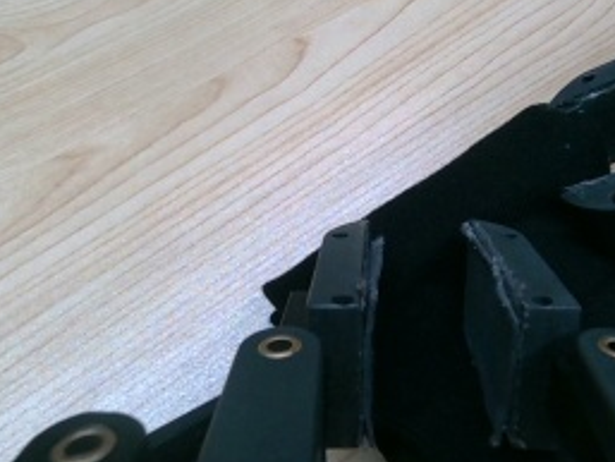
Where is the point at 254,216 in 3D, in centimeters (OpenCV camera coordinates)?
(-1.4, -0.4, 14.4)

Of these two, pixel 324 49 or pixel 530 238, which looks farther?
pixel 324 49

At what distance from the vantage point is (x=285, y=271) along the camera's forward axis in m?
0.131

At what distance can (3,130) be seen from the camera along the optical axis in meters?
0.164

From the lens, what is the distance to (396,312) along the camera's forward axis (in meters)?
0.101

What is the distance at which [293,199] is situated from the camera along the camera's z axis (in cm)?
14.6

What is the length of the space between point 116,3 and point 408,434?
7.16 inches

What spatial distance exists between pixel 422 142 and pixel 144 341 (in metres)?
0.095

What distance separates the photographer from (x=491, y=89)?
0.554 ft

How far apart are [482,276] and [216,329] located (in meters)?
0.067

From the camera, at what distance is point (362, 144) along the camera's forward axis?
6.17 inches

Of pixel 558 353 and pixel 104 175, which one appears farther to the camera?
pixel 104 175

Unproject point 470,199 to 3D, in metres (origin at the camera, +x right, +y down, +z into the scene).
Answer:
(0.032, -0.006, 0.100)

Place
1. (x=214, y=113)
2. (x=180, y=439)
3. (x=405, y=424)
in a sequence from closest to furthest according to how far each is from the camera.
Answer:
(x=180, y=439) → (x=405, y=424) → (x=214, y=113)

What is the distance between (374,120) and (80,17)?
0.369 feet

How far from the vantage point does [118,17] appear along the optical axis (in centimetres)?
19.3

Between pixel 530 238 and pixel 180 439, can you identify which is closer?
pixel 180 439

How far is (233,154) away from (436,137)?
6.2 cm

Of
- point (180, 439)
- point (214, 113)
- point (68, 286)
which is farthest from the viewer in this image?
point (214, 113)

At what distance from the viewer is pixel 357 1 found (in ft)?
0.647

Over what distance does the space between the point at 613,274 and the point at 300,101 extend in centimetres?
11.2

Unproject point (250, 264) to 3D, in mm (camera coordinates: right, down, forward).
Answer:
(-14, 9, 135)

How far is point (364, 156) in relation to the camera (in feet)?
0.506
